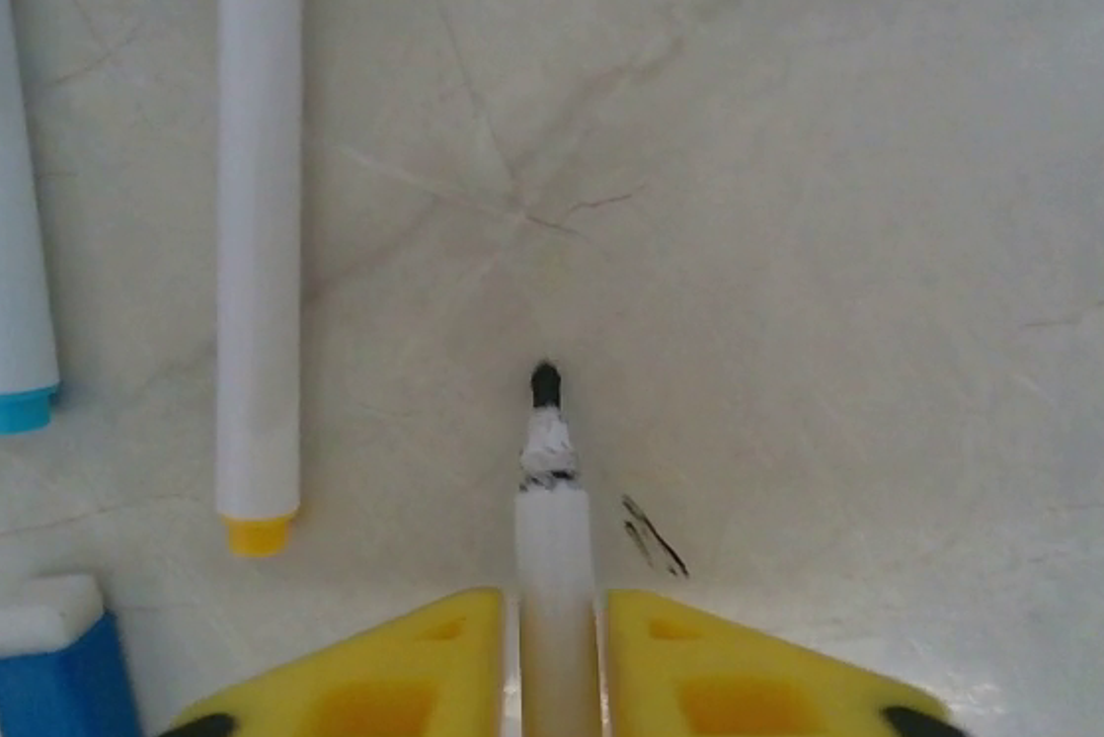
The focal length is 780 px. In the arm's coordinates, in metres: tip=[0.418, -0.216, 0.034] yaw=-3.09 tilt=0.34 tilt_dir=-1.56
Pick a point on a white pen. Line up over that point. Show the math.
White pen: pixel (557, 532)
Going straight down, the gripper lands at: (556, 632)
Offset right in the picture ≈ 0.000 m
Offset up in the picture ≈ 0.015 m
Picture right, in the arm's axes = (cos(yaw), sin(yaw)) = (cos(-3.09), sin(-3.09)) = (-0.999, -0.052)
Picture up, in the arm's axes = (-sin(yaw), cos(yaw)) = (0.052, -0.999)
Move = offset right × picture right + offset up × picture up = 0.000 × (-0.999, -0.052) + 0.015 × (0.052, -0.999) = (0.001, -0.015) m
New position = tip + move = (0.418, -0.216) + (0.001, -0.015) = (0.419, -0.231) m
Length of the move = √(0.001² + (-0.015)²) = 0.015 m
Lined up to begin with (within 0.02 m)? 0.015 < 0.02, so yes
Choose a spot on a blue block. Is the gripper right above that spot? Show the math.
Blue block: pixel (58, 702)
Going straight down, the gripper lands at: (556, 632)
Offset right in the picture ≈ -0.064 m
Offset up in the picture ≈ -0.011 m
Picture right, in the arm's axes = (cos(yaw), sin(yaw)) = (cos(-3.09), sin(-3.09)) = (-0.999, -0.052)
Picture up, in the arm's axes = (-sin(yaw), cos(yaw)) = (0.052, -0.999)
Move = offset right × picture right + offset up × picture up = -0.064 × (-0.999, -0.052) + (-0.011) × (0.052, -0.999) = (0.063, 0.014) m
New position = tip + move = (0.418, -0.216) + (0.063, 0.014) = (0.481, -0.202) m
Length of the move = √(0.063² + 0.014²) = 0.065 m
Lined up (within 0.02 m)? 0.065 ≥ 0.02, so no
